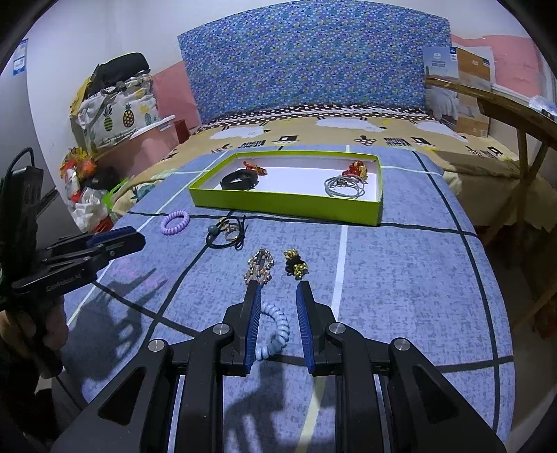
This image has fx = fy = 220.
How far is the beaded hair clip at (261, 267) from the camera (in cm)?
22.9
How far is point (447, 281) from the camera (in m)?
0.15
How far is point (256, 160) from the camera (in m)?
0.41
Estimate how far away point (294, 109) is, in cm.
122.8
